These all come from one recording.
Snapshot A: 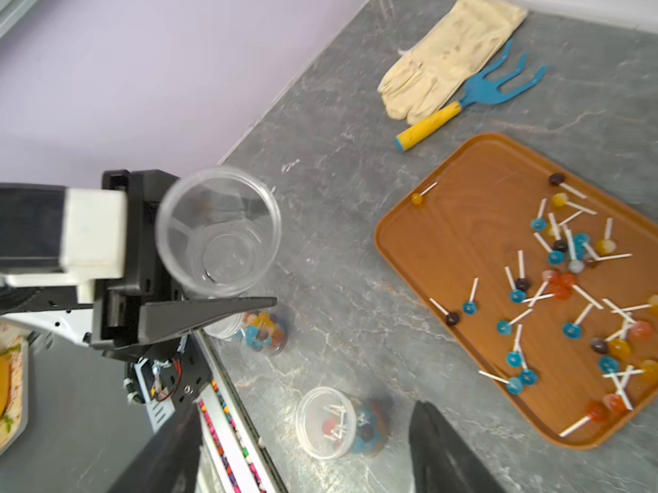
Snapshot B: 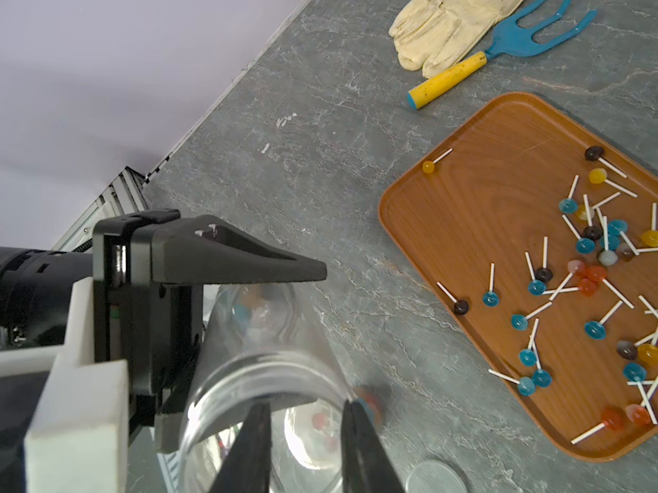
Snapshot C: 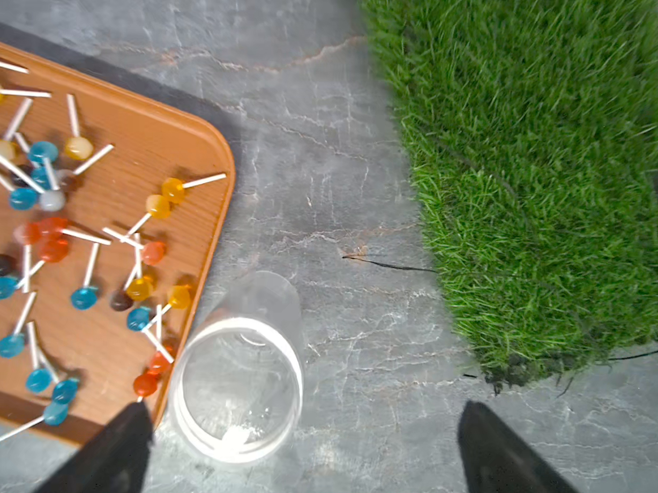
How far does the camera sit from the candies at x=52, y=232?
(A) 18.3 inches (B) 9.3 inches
(B)

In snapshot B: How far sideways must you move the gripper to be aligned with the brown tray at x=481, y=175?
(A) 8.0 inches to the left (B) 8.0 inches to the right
(B)

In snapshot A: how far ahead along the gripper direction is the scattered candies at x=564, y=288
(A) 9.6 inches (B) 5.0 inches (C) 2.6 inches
(A)

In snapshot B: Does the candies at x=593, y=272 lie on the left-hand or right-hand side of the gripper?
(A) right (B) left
(A)

